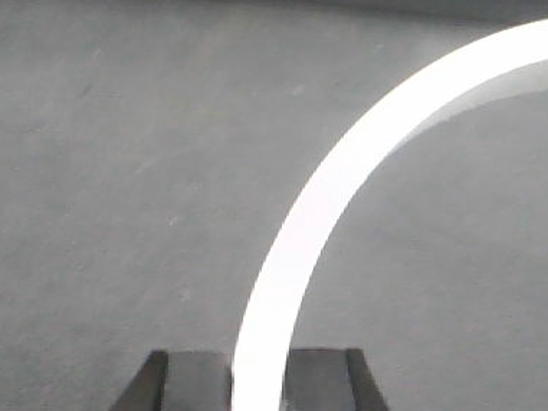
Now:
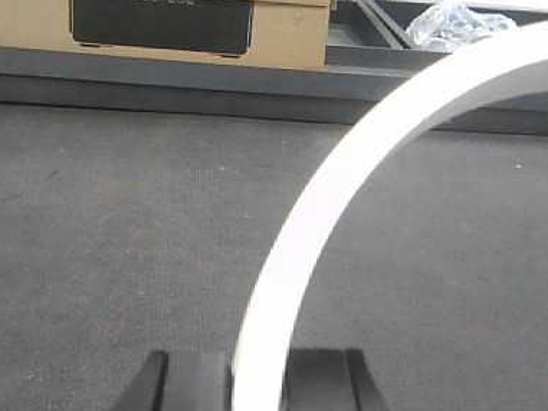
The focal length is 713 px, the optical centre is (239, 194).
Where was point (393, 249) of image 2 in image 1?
[516, 230]
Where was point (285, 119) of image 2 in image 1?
[380, 12]
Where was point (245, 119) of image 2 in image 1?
[329, 10]
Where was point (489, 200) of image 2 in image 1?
out of view
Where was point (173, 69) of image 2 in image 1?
out of view
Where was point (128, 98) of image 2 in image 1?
out of view
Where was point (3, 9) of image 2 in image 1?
out of view
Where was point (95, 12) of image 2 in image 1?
out of view
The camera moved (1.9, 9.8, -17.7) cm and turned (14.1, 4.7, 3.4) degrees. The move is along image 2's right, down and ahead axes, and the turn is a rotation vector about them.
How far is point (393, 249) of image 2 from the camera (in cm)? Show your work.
In image 1: (516, 230)
Lens distortion: small
Corrected for the turn = (516, 230) rotated by (-14.1, -4.7, -3.4) degrees = (467, 393)
Shift in y = 393 - 249 = 144 px
Pixels from centre = 393 - 194 = 199 px
Depth = (focal length × move down - pixels from centre × move ahead) / shift = (713 × 9.8 - 199 × (-17.7)) / 144 = (6987.4 - (-3522.3)) / 144 = 10509.7 / 144 = 73.0 cm
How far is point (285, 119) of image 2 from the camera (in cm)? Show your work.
In image 1: (380, 12)
Lens distortion: small
Corrected for the turn = (380, 12) rotated by (-14.1, -4.7, -3.4) degrees = (311, 186)
Shift in y = 186 - 119 = 67 px
Pixels from centre = 186 - 194 = -8 px
Depth = (focal length × move down - pixels from centre × move ahead) / shift = (713 × 9.8 - (-8) × (-17.7)) / 67 = (6987.4 - 141.6) / 67 = 6845.8 / 67 = 102.2 cm
